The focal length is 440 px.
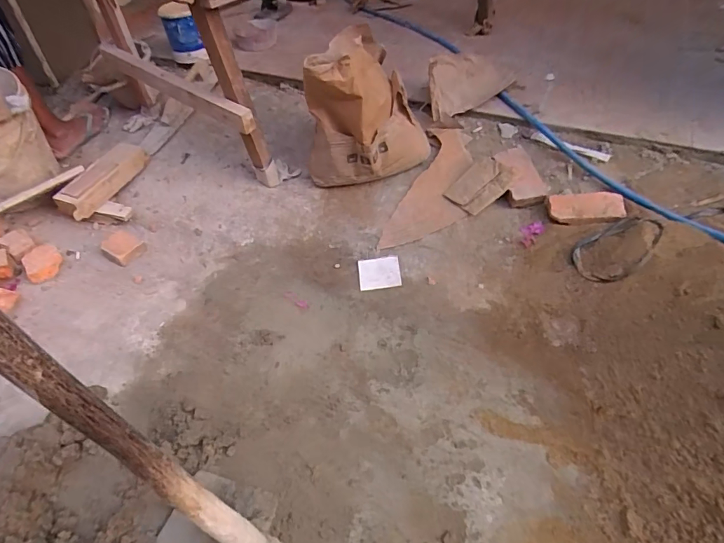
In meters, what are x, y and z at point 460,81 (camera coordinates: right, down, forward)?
(0.295, -0.578, 1.323)

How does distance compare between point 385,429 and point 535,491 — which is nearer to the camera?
point 535,491

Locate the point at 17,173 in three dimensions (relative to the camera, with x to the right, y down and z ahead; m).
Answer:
(-1.048, -0.299, 1.252)

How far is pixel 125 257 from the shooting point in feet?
3.86

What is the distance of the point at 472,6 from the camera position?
1527mm

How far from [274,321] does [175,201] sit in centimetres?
54.8

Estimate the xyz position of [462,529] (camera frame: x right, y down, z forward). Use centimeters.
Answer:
(16.3, 42.6, 76.4)

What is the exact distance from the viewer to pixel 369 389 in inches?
37.31

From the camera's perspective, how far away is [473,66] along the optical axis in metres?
1.30

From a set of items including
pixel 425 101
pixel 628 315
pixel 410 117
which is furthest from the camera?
pixel 425 101

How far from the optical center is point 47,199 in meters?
1.33

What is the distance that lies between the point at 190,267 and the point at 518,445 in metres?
0.90

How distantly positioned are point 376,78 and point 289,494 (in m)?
0.92

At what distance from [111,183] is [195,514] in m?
1.08

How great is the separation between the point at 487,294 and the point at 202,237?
0.80m

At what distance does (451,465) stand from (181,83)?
1133 millimetres

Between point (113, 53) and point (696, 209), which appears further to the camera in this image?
point (113, 53)

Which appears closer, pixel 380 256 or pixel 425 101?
pixel 380 256

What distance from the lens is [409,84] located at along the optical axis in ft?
5.17

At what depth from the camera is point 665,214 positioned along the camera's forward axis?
102.3 centimetres

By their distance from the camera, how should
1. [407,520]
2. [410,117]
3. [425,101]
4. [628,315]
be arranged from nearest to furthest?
[407,520], [628,315], [410,117], [425,101]

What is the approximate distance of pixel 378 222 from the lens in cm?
119.4

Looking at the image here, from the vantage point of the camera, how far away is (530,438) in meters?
0.87
